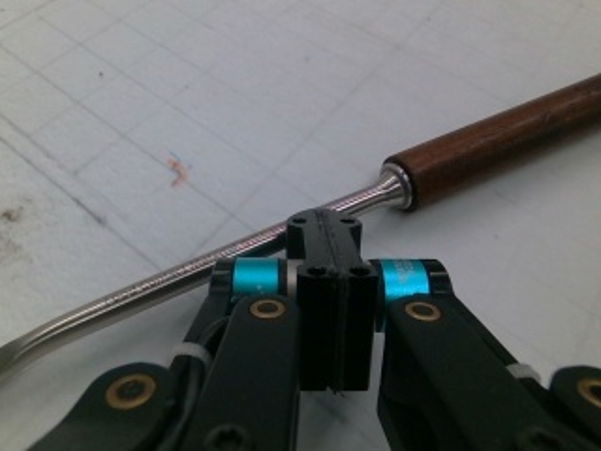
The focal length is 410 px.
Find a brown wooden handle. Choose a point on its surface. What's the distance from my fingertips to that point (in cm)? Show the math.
Where the fingertips would meet: at (317, 248), depth ≈ 11.2 cm
Brown wooden handle: at (462, 155), depth ≈ 12.0 cm
Forward = object depth - fingertip depth = 12.0 - 11.2 = 0.8 cm
Right of the fingertips ≈ 4.4 cm
Down from the fingertips ≈ -2.7 cm
Straight-line distance = √(forward² + right² + down²) = √(0.8² + 4.4² + (-2.7)²) = 5.2 cm
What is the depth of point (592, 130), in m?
0.14
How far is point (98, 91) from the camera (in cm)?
14.2
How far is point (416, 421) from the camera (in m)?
0.06
